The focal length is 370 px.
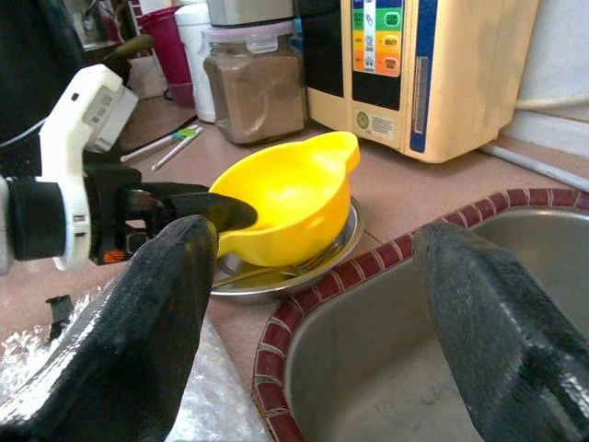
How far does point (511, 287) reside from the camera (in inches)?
2.50

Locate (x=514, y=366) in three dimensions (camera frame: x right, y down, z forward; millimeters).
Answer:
(36, 24, 58)

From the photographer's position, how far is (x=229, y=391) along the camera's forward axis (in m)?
0.163

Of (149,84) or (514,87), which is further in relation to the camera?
(149,84)

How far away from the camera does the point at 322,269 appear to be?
0.793ft

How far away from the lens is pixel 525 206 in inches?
13.38

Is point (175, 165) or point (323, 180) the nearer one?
point (323, 180)

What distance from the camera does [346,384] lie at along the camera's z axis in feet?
1.057

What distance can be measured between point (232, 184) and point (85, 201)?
0.121 metres

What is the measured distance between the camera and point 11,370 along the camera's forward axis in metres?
0.201

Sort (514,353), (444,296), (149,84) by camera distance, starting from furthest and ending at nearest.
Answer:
(149,84) → (444,296) → (514,353)

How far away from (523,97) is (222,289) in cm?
40.9

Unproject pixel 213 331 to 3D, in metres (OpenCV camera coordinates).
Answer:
(-0.045, 0.066, 0.210)

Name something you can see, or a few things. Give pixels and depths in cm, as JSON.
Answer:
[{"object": "shallow steel dish", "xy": [342, 235], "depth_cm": 27.8}]

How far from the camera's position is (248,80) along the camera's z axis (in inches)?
17.86

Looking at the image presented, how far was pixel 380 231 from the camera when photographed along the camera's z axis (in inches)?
12.50

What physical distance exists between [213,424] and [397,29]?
342 mm

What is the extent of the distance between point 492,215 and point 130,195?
30.6 centimetres
